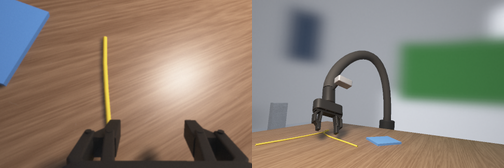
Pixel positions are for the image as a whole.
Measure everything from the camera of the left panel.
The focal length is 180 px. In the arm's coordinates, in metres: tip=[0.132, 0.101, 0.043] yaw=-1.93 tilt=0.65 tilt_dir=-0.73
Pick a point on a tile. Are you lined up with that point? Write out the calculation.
Tile: at (3, 34)
Where the gripper would land if lowered vertically: (143, 131)
Offset right in the image ≈ -0.142 m
Offset up in the image ≈ 0.085 m
Image right, in the arm's axes = (cos(yaw), sin(yaw)) = (cos(-1.93), sin(-1.93)) = (-0.352, -0.936)
Image up, in the arm's axes = (-sin(yaw), cos(yaw)) = (0.936, -0.352)
Move = offset right × image right + offset up × image up = -0.142 × (-0.352, -0.936) + 0.085 × (0.936, -0.352) = (0.130, 0.103) m
New position = tip + move = (0.132, 0.101) + (0.130, 0.103) = (0.262, 0.204) m
Length of the move = √(0.130² + 0.103²) = 0.166 m
Lined up (within 0.02 m)? 0.166 ≥ 0.02, so no
